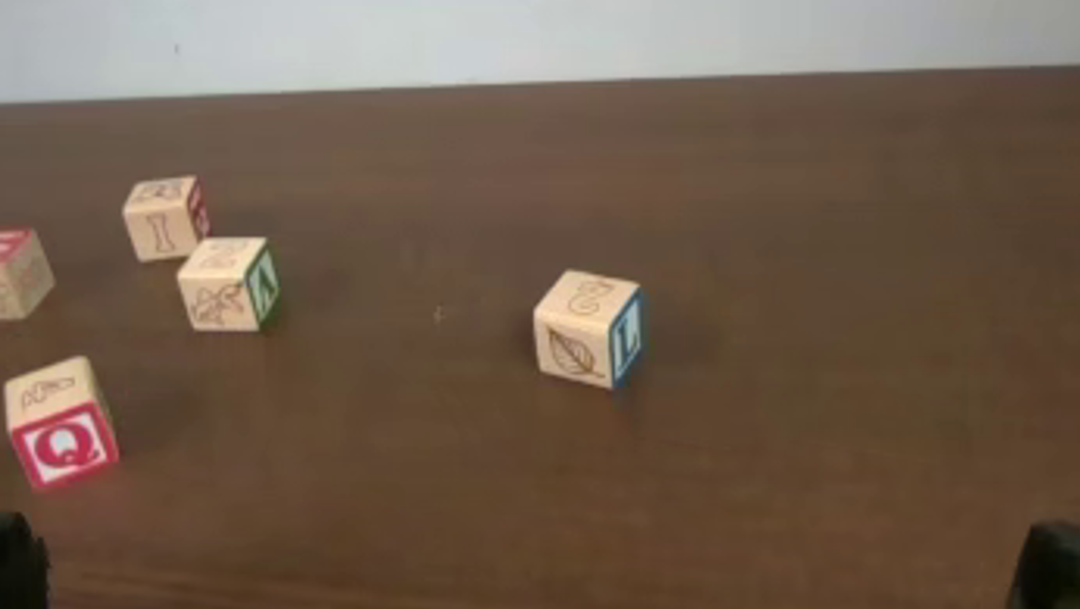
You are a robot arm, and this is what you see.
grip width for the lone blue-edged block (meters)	0.04
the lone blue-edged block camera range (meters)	0.36
